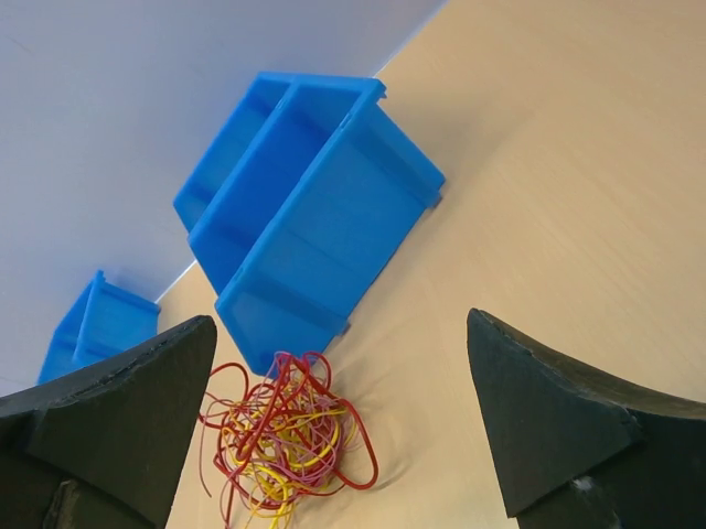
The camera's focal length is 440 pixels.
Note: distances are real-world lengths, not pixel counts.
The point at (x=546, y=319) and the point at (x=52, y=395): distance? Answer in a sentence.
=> A straight line from the point at (x=546, y=319) to the point at (x=52, y=395) would be 0.246 m long.
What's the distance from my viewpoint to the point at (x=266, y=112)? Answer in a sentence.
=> The point at (x=266, y=112) sits 0.557 m from the camera.
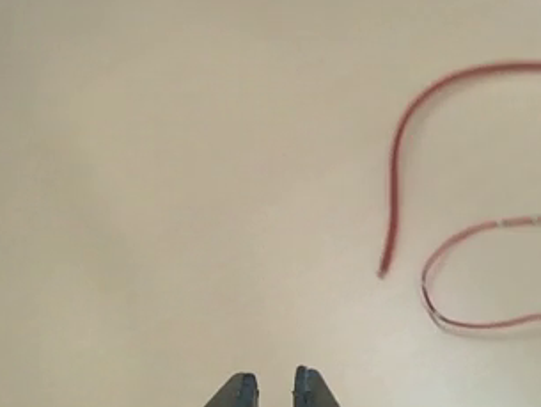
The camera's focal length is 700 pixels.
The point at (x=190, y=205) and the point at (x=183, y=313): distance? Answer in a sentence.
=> A straight line from the point at (x=190, y=205) to the point at (x=183, y=313) would be 0.060 m long.
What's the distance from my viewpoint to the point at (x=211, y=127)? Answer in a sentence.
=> The point at (x=211, y=127) sits 0.377 m from the camera.
